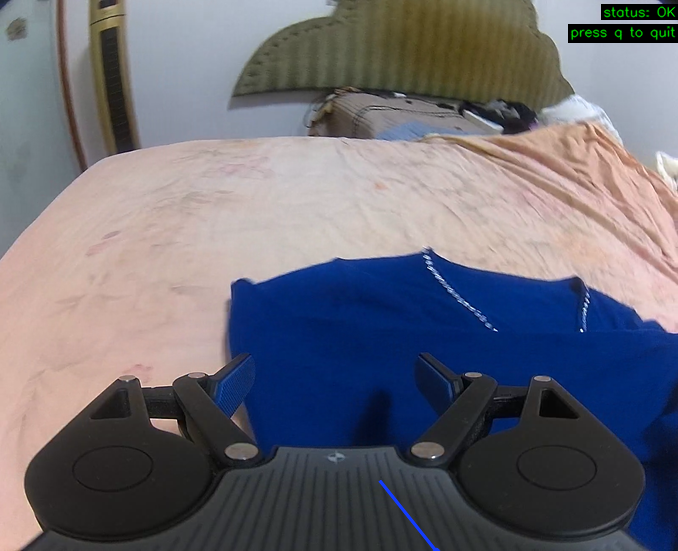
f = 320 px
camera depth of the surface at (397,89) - 1.202 m
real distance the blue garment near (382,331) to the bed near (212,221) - 0.224 m
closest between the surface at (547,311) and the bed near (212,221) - the surface at (547,311)
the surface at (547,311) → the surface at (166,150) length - 0.647 m
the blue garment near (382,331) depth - 0.227 m
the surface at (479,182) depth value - 0.462 m
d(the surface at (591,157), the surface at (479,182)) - 0.380 m
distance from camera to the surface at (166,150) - 0.510 m
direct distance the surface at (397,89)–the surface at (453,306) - 1.292 m
